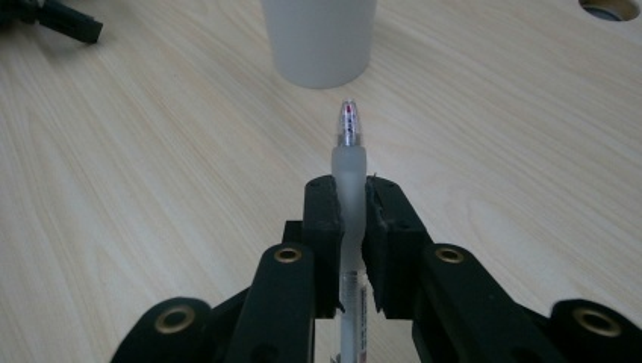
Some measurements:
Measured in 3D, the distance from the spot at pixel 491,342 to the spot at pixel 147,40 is 34.6 cm.
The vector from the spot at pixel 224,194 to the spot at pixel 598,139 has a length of 25.9 cm.
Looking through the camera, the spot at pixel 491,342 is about 4.9 cm away.
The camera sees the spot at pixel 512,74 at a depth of 26.2 cm.
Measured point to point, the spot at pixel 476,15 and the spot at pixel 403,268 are 30.9 cm apart.
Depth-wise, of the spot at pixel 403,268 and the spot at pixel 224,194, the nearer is the spot at pixel 403,268.
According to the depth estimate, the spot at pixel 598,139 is 22.7 cm from the camera.
